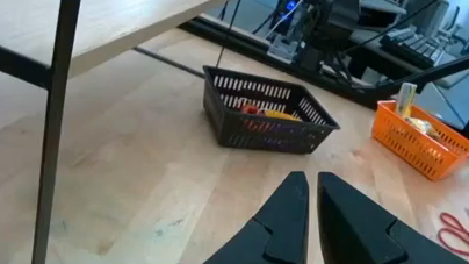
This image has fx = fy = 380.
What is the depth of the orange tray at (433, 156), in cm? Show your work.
True size: about 14.6 cm
Opposite edges: (376, 111), (459, 166)
Size in the image = sqrt((459 - 376)^2 + (166 - 111)^2) = 100 px
Depth = focal length * true size / size in the image = 380 * 14.6 / 100 = 55.5 cm
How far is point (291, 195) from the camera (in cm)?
8.8
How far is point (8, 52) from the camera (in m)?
0.153
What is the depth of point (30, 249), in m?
0.241
